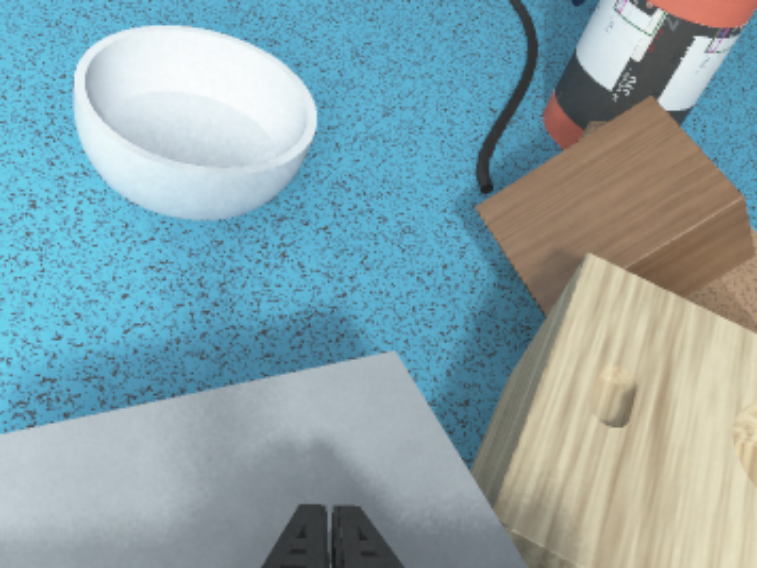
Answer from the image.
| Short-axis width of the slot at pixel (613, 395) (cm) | 1.2cm |
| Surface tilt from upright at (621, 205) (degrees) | 47 deg |
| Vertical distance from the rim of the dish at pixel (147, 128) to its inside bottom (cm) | 2.7cm |
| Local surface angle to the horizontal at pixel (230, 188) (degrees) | 86 deg |
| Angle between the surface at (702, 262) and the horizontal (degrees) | 90 deg |
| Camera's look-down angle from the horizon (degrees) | 42 deg |
